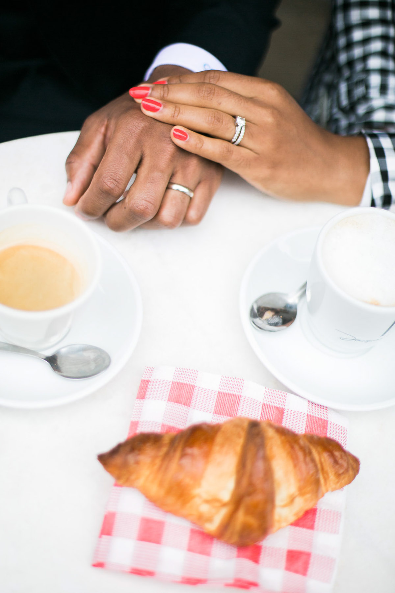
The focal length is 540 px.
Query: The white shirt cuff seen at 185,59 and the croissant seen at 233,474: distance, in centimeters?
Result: Best guess: 36.0 centimeters.
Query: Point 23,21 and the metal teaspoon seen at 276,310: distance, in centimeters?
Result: Best guess: 39.8 centimeters.
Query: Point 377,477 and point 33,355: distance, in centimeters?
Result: Best guess: 23.5 centimeters.
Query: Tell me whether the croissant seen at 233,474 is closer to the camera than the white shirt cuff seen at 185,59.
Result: yes
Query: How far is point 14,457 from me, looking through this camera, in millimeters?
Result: Its depth is about 334 millimeters.
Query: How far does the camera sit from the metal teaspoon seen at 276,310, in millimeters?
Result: It's roughly 385 millimeters from the lens.
